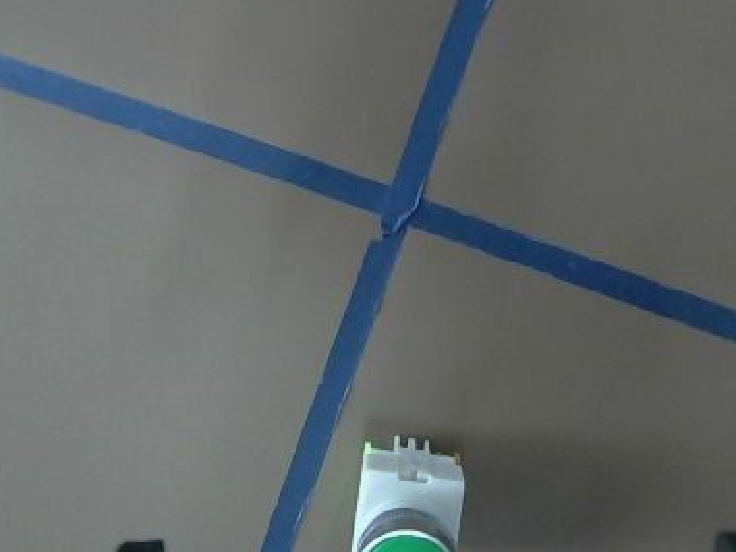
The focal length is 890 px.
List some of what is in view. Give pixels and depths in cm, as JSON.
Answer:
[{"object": "button", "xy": [408, 539], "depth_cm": 23.4}]

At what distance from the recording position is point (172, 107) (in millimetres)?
283

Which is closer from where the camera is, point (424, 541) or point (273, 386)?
point (424, 541)

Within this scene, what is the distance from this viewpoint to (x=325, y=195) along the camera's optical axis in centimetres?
28.5

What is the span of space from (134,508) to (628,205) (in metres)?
0.189

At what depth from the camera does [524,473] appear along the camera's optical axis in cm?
29.4

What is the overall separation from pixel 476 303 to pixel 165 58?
12.6 centimetres

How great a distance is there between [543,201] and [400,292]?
0.054 metres

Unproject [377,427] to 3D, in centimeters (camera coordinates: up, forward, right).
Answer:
(-4.9, 29.3, 0.3)

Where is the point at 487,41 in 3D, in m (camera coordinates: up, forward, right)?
(0.074, 0.277, 0.038)

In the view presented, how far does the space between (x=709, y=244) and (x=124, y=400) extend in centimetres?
19.5

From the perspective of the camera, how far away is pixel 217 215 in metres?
0.287

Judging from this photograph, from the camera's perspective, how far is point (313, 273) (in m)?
0.288

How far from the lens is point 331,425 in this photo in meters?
0.294

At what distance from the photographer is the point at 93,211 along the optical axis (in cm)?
28.8

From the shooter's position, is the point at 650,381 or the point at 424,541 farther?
the point at 650,381

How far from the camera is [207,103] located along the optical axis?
0.282 m
